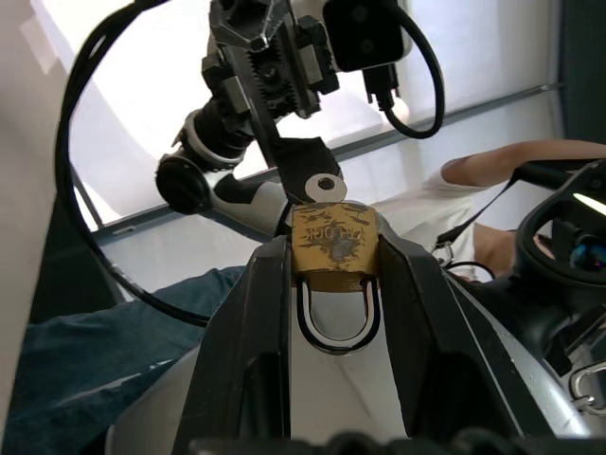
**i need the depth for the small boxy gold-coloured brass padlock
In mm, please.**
100 mm

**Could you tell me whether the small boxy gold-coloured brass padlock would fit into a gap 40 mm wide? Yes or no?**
yes

